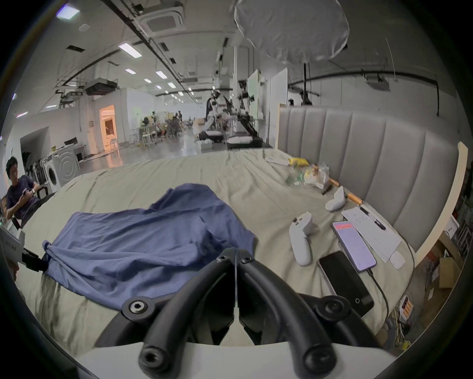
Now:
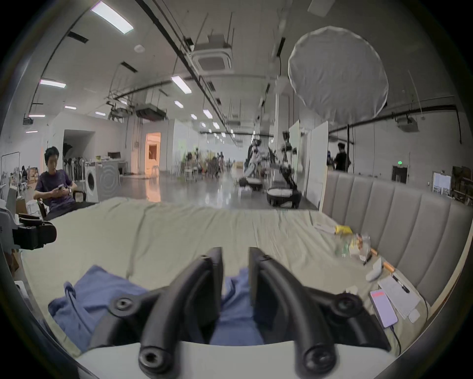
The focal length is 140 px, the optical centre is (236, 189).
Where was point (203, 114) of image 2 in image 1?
[157, 76]
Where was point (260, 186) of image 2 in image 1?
[221, 137]
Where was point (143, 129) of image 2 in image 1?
[95, 106]
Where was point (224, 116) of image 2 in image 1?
[179, 75]
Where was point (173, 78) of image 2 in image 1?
[121, 45]
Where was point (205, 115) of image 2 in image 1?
[159, 76]
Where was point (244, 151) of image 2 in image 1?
[204, 107]
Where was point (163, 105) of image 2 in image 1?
[113, 76]
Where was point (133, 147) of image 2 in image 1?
[89, 128]
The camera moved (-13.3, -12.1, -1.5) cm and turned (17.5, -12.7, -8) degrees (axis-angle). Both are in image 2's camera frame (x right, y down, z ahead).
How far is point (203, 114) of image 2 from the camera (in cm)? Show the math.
Match in image 1: (157, 76)
Lens distortion: too large to triangulate
Depth: about 708.3 cm
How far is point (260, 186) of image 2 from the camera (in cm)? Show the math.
Match in image 1: (221, 137)
Lens distortion: small
With the camera's turn undone = (221, 137) rotated by (-17.5, 12.7, 8) degrees = (256, 182)
Shift in x = 256 - 260 = -4 px, too small to triangulate
Depth: about 415.4 cm
